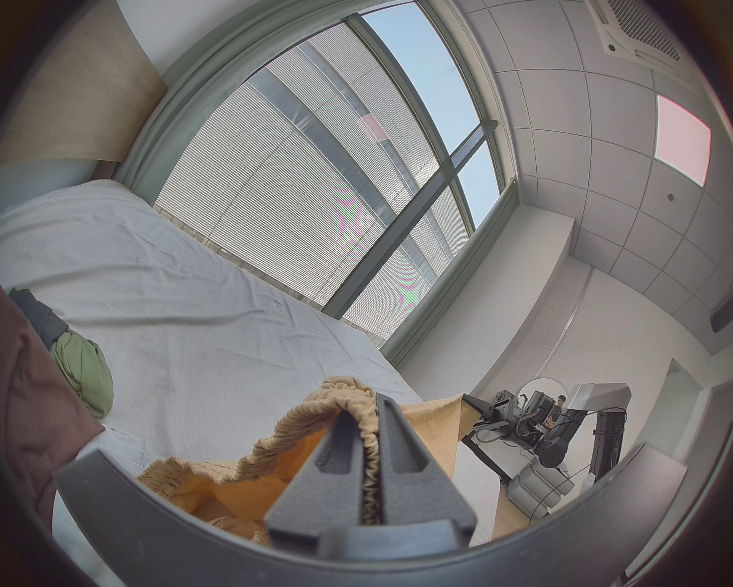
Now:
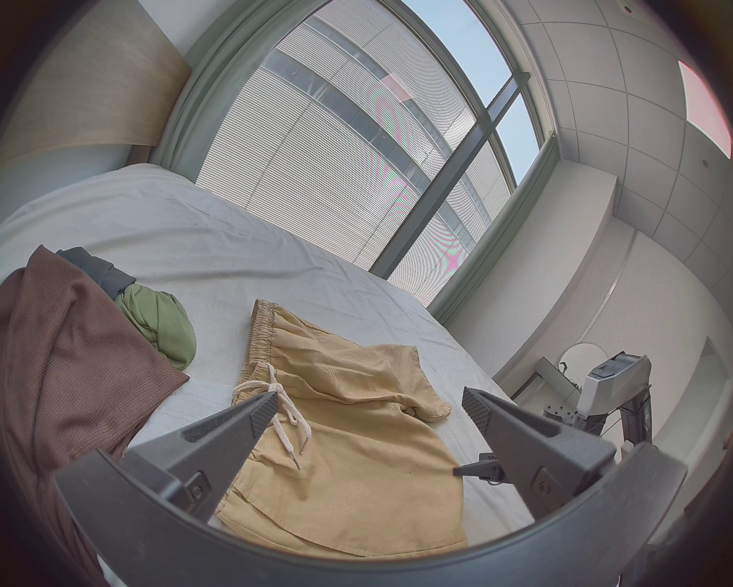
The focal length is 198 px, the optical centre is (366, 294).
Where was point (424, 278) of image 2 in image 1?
[381, 315]
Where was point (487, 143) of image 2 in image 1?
[448, 188]
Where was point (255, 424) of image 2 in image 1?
on the gripper
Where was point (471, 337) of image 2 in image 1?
[429, 374]
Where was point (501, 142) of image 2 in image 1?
[462, 188]
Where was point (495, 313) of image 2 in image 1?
[453, 350]
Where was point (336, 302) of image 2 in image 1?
[270, 349]
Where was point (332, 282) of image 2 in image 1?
[272, 325]
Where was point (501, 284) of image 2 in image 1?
[459, 322]
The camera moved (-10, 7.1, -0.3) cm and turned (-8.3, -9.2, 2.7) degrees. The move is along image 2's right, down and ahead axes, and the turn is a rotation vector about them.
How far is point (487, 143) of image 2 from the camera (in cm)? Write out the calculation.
Match in image 1: (448, 188)
Lens distortion: too large to triangulate
Depth by eye ≈ 131.1 cm
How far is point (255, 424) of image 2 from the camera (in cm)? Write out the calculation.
Match in image 1: it moves with the camera, so can't triangulate
Depth by eye ≈ 6.4 cm
